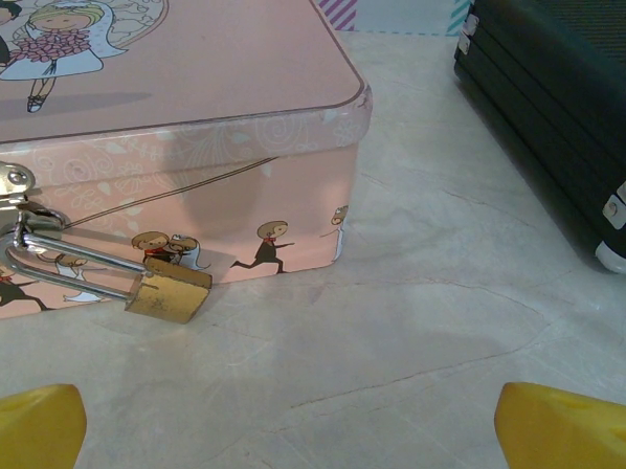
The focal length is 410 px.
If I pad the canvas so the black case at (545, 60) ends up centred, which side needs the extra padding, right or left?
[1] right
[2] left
1

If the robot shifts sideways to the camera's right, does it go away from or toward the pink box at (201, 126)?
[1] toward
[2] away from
2

